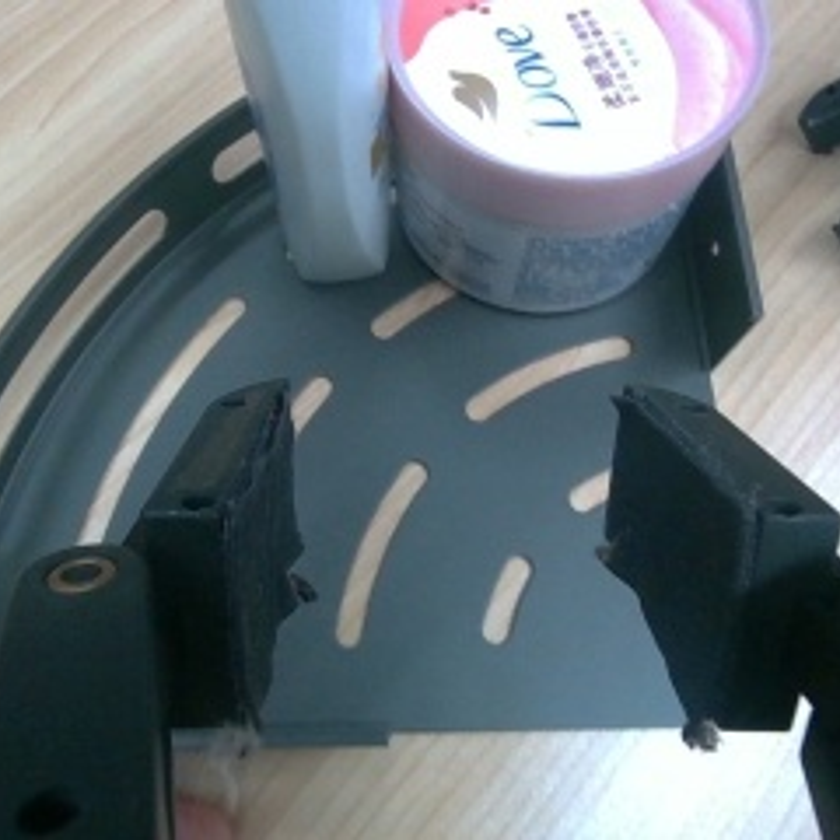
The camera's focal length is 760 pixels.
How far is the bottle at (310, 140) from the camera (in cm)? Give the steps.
Real size ≈ 3.0 cm
Opposite edges: (262, 142), (388, 137)
Size in the image = √((388 − 262)² + (142 − 137)²) = 126 px
Depth = focal length × real size / size in the image = 760 × 3.0 / 126 = 18.1 cm
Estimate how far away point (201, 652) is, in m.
0.08
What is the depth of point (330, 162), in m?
0.18
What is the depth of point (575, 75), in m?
0.18
